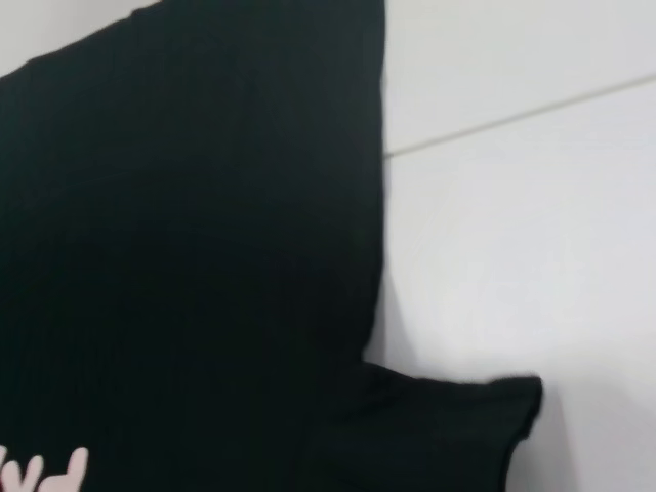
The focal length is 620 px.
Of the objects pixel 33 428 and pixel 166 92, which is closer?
pixel 33 428

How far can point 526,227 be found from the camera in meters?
0.30

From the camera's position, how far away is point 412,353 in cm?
29.8

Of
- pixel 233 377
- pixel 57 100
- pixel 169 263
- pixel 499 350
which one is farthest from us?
pixel 57 100

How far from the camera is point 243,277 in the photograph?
37.8 centimetres

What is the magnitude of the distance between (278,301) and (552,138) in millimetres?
173

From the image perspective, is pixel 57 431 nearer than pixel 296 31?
Yes

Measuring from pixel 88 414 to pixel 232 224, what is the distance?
145 mm

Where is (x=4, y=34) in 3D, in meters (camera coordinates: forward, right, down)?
(0.815, -0.430, -0.278)

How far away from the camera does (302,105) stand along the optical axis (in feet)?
1.44

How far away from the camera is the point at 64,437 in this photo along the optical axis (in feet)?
1.25

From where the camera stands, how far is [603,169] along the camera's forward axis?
30.2 centimetres

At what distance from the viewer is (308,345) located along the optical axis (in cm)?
32.9

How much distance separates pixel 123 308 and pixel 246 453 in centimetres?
15.7

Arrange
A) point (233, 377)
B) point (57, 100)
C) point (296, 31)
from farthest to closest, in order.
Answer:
point (57, 100) → point (296, 31) → point (233, 377)

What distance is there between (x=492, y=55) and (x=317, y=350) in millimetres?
206

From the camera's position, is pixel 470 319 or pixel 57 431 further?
pixel 57 431

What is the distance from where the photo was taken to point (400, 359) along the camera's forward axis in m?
0.30

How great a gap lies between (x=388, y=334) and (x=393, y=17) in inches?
9.64

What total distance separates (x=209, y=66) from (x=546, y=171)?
0.32 metres

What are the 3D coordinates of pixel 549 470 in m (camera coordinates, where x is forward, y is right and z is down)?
(0.244, 0.084, 0.087)

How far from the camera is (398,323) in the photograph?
310 mm

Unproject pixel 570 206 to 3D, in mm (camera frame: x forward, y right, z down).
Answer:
(299, 113, -20)
